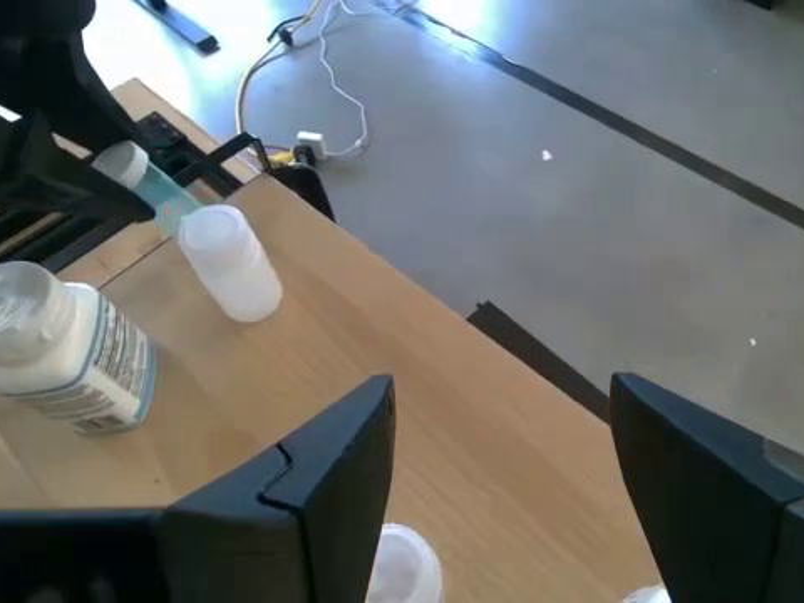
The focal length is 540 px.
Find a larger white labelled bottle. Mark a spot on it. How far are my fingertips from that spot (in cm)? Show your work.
Where the fingertips would meet: at (511, 395), depth ≈ 10.9 cm
Larger white labelled bottle: at (51, 349), depth ≈ 21.2 cm
Forward = object depth - fingertip depth = 21.2 - 10.9 = 10.3 cm
Right of the fingertips ≈ -17.2 cm
Down from the fingertips ≈ 0.0 cm
Distance = √(forward² + right² + down²) = √(10.3² + (-17.2)² + 0.0²) = 20.0 cm
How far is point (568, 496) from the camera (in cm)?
24.4
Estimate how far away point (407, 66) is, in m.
2.003
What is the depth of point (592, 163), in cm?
172.2
